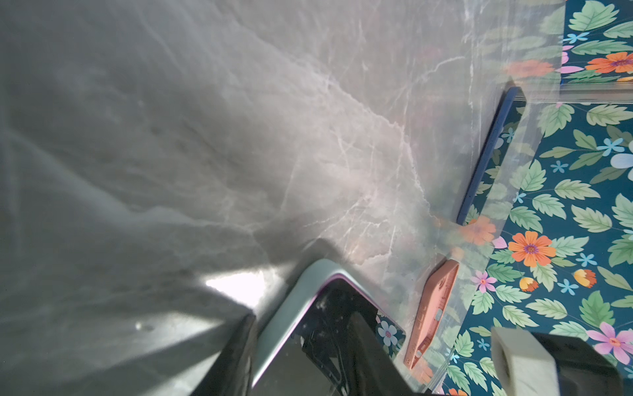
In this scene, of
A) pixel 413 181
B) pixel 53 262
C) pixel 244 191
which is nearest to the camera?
pixel 53 262

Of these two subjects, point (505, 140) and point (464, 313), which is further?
point (464, 313)

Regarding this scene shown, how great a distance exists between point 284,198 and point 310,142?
23mm

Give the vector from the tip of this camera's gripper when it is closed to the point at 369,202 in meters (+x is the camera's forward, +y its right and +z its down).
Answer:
(0.034, 0.039, -0.049)

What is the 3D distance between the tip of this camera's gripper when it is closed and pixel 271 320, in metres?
0.016

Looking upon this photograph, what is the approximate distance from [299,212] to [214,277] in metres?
0.040

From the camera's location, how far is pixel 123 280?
61 millimetres

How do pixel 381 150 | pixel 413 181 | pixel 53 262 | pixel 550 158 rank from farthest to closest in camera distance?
pixel 550 158 > pixel 413 181 > pixel 381 150 > pixel 53 262

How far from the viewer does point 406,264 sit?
19.9cm

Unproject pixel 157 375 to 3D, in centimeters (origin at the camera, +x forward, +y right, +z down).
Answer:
(7.6, -5.0, 5.7)

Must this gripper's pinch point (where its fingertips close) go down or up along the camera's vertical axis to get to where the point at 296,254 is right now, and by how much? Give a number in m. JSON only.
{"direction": "up", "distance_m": 0.028}

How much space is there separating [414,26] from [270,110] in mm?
90

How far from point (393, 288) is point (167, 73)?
0.209 metres

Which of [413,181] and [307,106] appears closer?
[307,106]

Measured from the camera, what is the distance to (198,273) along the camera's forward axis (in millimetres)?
74

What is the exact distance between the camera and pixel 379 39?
0.095 meters

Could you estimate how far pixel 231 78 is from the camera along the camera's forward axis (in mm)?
62

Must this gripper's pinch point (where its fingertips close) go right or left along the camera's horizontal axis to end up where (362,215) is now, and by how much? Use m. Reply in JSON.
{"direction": "right", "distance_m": 0.035}

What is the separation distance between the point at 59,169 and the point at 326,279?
0.092 meters

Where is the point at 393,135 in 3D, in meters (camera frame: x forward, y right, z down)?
(0.123, 0.050, -0.034)

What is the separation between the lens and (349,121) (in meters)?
0.098

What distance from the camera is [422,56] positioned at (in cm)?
11.8

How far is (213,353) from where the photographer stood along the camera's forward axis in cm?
8.8

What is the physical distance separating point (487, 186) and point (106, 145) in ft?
1.105

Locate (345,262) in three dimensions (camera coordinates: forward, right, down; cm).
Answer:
(13.1, 2.4, 3.5)

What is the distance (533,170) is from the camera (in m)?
0.588

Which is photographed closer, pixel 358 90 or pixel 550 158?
pixel 358 90
